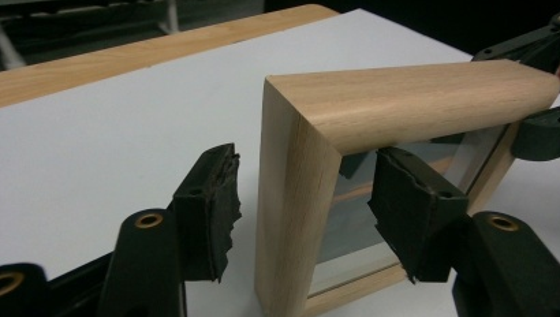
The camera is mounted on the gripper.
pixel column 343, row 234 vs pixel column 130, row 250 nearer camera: Pixel column 130, row 250
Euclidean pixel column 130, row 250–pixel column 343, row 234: 8.0 cm
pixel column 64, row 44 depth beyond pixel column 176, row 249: 140.5 cm
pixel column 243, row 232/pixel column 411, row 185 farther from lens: Pixel column 243, row 232
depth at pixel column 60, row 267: 15.8 cm
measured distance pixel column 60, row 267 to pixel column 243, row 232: 10.1 cm
